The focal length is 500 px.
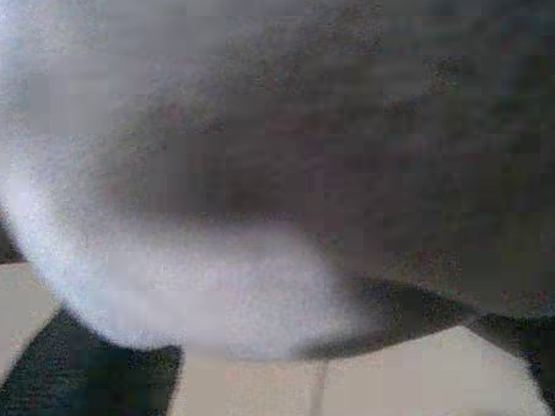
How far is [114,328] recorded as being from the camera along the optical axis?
0.227 ft

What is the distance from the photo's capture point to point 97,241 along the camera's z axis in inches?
2.43

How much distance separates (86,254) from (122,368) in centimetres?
1.7

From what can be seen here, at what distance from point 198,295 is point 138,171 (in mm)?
17

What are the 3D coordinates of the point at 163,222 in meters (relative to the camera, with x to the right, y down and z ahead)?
(-0.013, 0.002, 0.059)

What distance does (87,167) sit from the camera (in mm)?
58

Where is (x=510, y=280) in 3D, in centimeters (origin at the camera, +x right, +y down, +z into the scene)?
(2.8, 0.9, 5.9)

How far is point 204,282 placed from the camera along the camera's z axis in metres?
0.062

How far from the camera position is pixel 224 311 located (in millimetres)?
63

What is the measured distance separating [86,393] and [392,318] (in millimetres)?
39

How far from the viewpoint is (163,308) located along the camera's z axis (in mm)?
65

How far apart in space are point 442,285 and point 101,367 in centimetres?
4.5

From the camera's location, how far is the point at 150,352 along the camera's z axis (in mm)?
74

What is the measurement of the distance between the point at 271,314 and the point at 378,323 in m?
0.014

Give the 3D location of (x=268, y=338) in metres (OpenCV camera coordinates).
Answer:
(-0.001, 0.017, 0.064)

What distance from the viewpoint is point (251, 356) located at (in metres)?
0.067

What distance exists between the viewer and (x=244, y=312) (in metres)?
0.063

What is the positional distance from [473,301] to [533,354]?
0.070 ft
